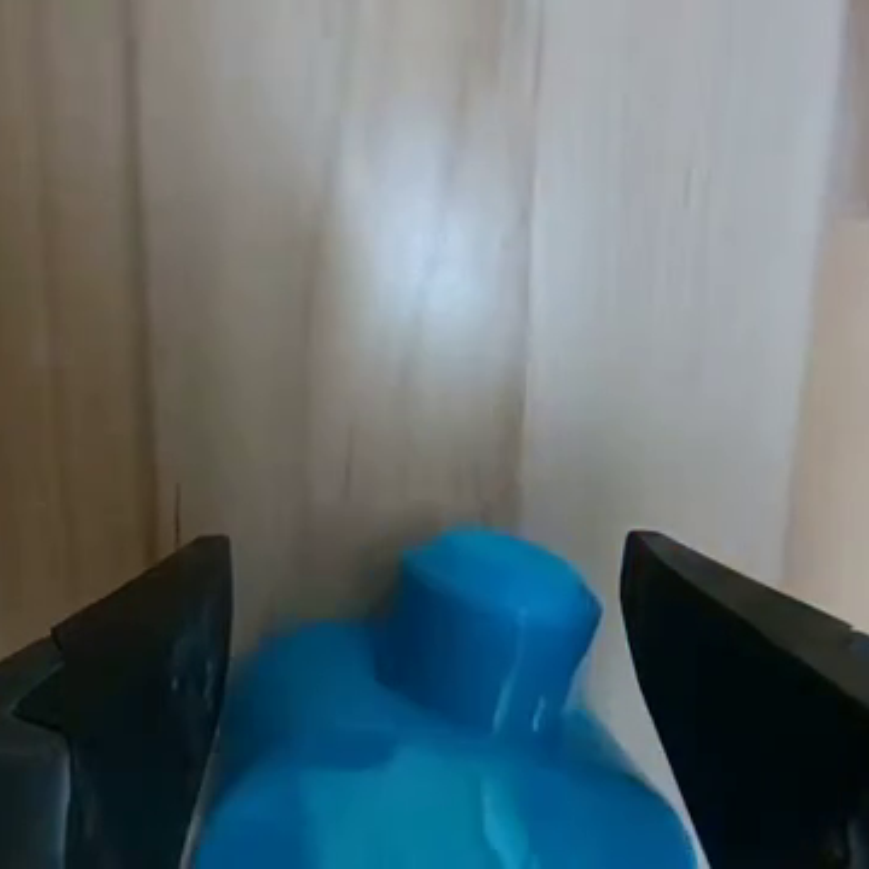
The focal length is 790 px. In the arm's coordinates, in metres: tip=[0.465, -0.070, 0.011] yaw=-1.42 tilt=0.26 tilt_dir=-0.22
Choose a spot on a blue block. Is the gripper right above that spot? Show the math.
Blue block: pixel (445, 689)
Spot straight below the gripper: (423, 572)
Error right in the picture ≈ 0.000 m
Error up in the picture ≈ -0.011 m
Picture right, in the arm's axes = (cos(yaw), sin(yaw)) = (cos(-1.42), sin(-1.42)) = (0.150, -0.989)
Picture up, in the arm's axes = (-sin(yaw), cos(yaw)) = (0.989, 0.150)
Move = error right * picture right + error up * picture up = 0.000 * (0.150, -0.989) + (-0.011) * (0.989, 0.150) = (-0.011, -0.002) m
Target = tip + move = (0.465, -0.070) + (-0.011, -0.002) = (0.454, -0.072) m
Distance to move = sqrt((-0.011)^2 + (-0.002)^2) = 0.011 m
Lined up (within 0.02 m)? 0.011 < 0.02, so yes
